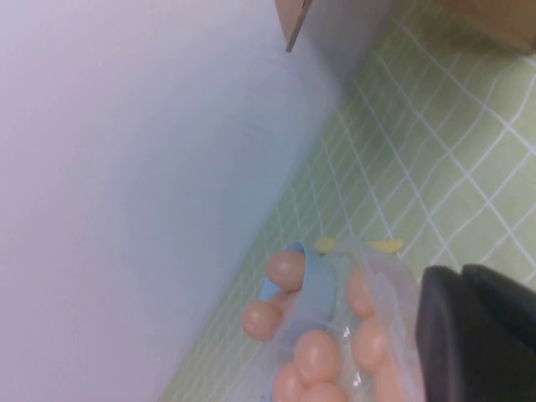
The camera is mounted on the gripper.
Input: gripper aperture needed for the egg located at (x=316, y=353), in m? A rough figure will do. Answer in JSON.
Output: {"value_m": 0.04}
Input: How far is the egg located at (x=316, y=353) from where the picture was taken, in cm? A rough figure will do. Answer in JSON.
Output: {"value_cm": 47}
